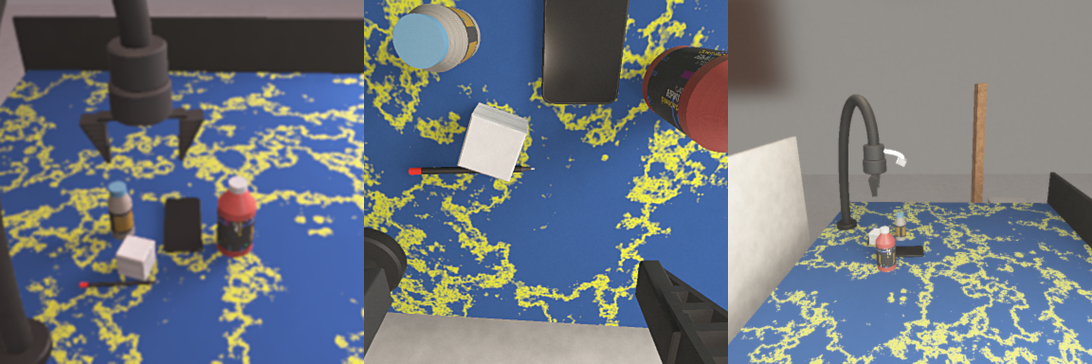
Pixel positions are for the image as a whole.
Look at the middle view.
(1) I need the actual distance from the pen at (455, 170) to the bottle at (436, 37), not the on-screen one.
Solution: 16.5 centimetres
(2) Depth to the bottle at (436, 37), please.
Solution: 19.1 centimetres
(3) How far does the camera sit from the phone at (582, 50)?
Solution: 29.1 centimetres
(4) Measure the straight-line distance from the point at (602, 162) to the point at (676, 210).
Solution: 10.6 centimetres
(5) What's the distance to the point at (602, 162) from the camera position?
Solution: 34.7 centimetres
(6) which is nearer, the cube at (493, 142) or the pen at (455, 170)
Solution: the cube
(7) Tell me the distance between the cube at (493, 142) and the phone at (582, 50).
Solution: 11.3 centimetres
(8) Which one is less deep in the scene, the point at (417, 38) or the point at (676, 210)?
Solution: the point at (417, 38)
